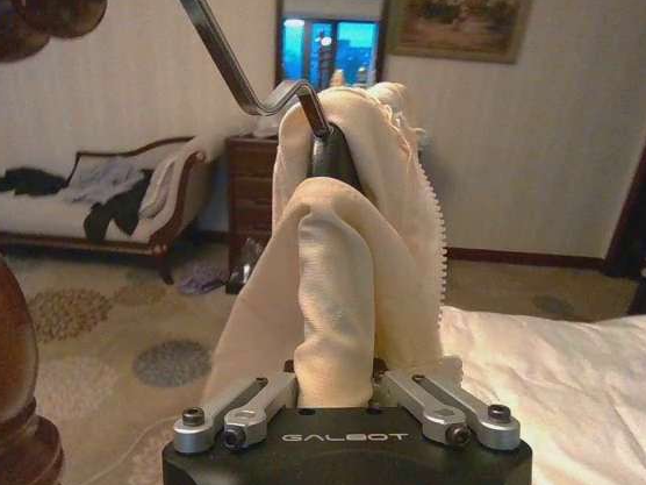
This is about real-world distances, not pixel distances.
Pixel (158, 348) and pixel (237, 193) are 1.1 m apart.
As far as I can tell, pixel (453, 195) is 3.4 m from the camera.
Looking at pixel (158, 348) and pixel (466, 133), the camera sits closer to pixel (158, 348).
